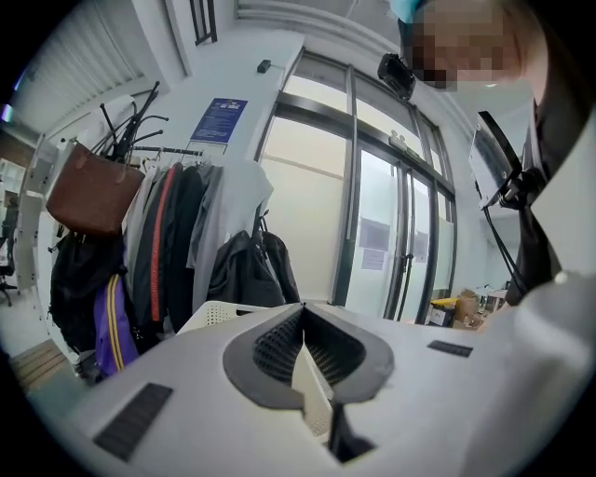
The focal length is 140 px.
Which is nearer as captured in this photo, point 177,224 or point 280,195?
point 177,224

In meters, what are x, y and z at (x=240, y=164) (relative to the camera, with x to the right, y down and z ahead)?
(-0.317, -0.388, 0.666)

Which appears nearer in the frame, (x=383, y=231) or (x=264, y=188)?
(x=264, y=188)

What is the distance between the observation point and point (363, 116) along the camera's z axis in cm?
146.0

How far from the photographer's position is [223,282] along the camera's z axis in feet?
1.762

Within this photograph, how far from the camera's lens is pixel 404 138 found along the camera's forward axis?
1468mm

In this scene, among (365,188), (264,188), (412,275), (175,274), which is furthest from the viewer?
(412,275)

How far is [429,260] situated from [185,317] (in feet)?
8.630

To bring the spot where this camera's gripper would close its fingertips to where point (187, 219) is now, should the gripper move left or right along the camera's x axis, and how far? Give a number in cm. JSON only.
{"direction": "left", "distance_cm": 44.0}

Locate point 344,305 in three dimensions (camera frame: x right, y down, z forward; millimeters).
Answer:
(417, 650, 1245)

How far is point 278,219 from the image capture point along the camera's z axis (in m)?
1.178

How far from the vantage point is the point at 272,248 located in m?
0.697

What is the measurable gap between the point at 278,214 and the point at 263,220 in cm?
46.3

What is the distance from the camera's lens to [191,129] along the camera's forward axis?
699mm

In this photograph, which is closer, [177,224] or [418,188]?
[177,224]

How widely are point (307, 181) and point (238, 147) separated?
66.7 centimetres

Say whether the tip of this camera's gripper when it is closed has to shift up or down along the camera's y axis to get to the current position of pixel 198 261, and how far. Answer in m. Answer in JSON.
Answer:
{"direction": "down", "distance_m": 0.029}

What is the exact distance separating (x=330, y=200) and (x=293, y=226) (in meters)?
0.436

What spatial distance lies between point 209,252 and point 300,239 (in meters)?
0.827

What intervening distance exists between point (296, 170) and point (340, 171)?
0.466m

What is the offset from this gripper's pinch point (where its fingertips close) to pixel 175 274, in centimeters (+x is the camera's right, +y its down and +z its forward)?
(-47.7, 8.6, 30.9)

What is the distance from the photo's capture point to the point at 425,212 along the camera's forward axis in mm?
1634

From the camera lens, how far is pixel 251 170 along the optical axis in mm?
680

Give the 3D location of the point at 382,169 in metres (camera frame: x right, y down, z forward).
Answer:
(0.989, -0.829, 1.472)

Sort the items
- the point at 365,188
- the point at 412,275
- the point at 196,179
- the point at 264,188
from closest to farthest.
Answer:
the point at 196,179 < the point at 264,188 < the point at 365,188 < the point at 412,275

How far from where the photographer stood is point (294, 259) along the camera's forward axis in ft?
3.930

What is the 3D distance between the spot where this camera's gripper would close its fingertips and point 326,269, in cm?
119.9
